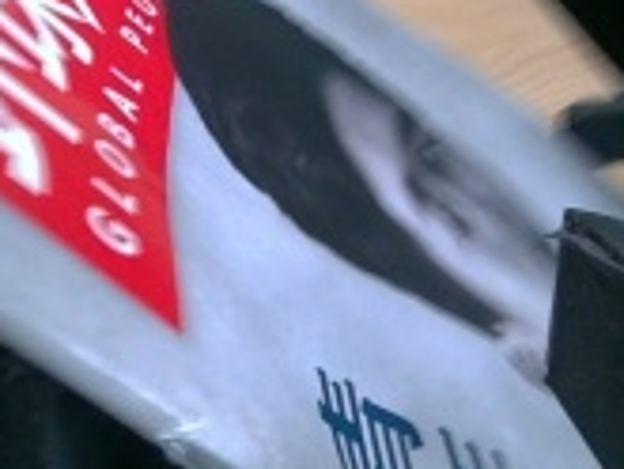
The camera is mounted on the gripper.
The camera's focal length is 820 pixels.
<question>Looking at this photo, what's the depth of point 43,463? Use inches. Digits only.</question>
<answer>2.8</answer>
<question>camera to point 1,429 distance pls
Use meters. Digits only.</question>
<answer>0.071</answer>
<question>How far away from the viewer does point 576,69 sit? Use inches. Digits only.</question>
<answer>20.0</answer>
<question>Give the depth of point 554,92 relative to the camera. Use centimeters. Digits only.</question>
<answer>46.3</answer>
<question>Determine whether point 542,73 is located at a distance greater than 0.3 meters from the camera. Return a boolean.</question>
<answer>True</answer>
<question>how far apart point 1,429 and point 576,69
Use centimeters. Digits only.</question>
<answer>49.0</answer>
